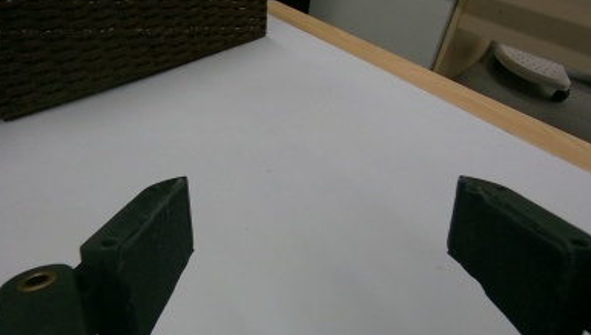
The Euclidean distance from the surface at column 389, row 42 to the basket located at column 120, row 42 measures 142 centimeters.
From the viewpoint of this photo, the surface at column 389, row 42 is 157 centimeters away.
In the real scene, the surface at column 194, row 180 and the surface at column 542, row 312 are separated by 29 centimeters, point to point.
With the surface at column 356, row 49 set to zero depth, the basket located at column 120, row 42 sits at -18 centimeters.
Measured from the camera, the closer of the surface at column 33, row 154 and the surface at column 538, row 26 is the surface at column 33, row 154.
